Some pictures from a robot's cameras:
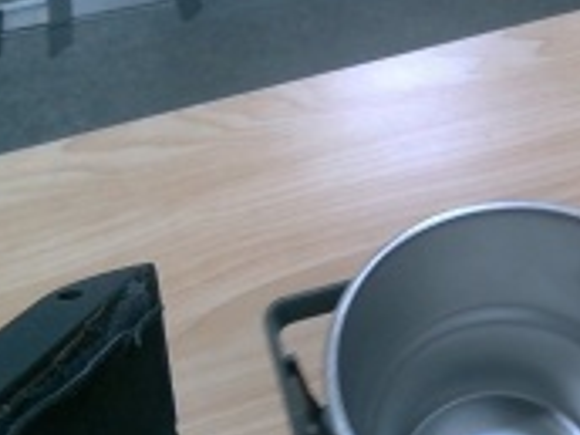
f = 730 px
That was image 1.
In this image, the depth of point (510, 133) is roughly 13.8 inches.
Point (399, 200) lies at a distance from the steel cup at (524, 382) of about 6.3 inches.
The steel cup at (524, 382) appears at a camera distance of 7.3 inches.
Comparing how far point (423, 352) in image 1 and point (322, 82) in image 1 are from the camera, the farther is point (322, 82) in image 1.
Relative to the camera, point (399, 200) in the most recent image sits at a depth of 13.3 inches.
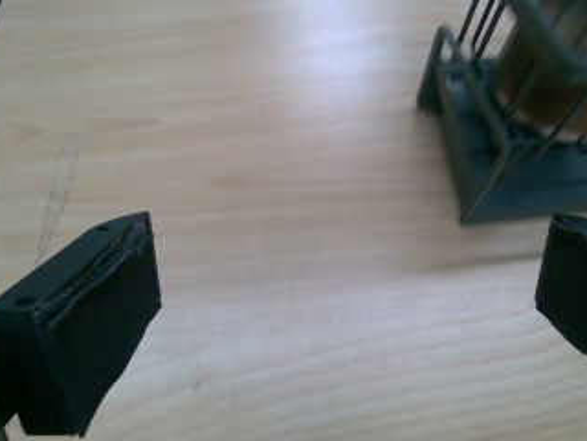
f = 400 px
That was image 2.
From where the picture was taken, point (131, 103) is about 10.8 inches away.
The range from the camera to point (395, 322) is 7.7 inches.
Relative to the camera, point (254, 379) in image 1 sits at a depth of 11.5 inches.
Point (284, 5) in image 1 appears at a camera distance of 59.6 inches.
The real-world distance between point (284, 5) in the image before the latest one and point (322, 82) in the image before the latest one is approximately 46.1 inches.
